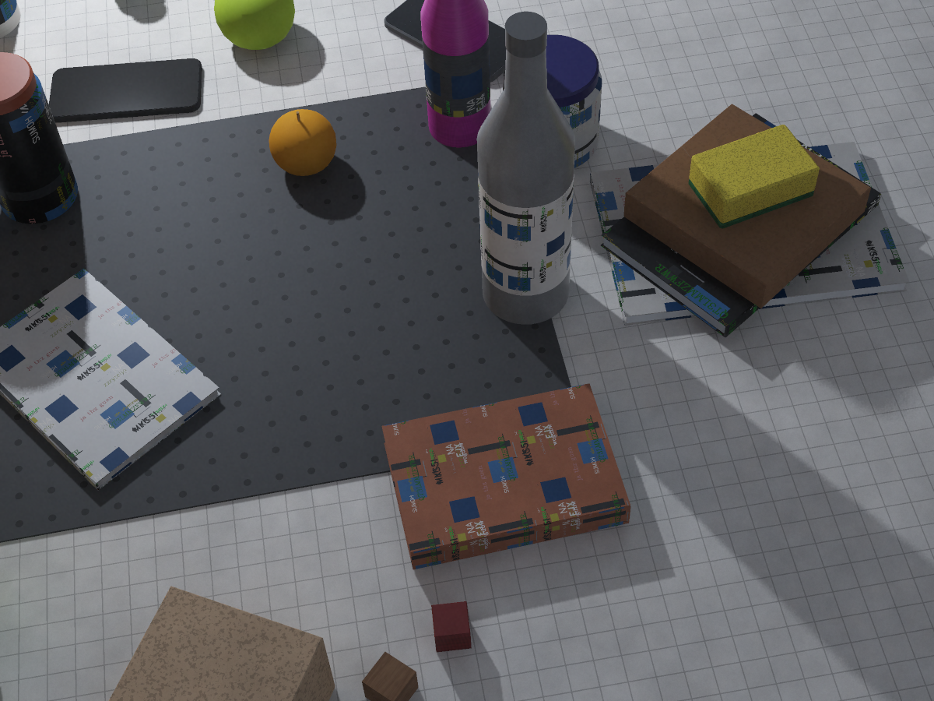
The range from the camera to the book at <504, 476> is 1.14 m.
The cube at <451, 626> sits 1.07 m from the camera.
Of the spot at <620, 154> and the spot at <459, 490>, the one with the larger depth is the spot at <620, 154>.
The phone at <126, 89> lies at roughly 1.44 m from the camera.
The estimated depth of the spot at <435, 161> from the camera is 1.38 m.
